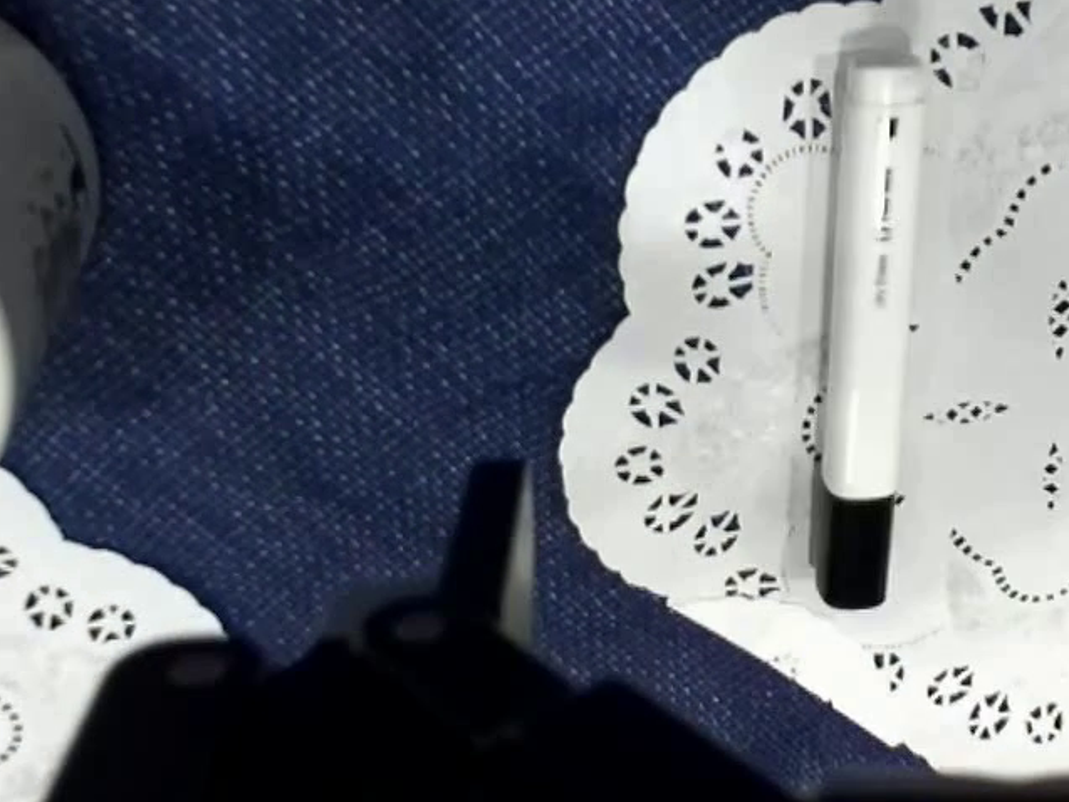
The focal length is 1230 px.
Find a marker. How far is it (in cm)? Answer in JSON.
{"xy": [881, 79], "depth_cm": 27.9}
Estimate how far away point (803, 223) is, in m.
0.296
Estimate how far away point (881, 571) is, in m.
0.339
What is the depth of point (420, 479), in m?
0.317
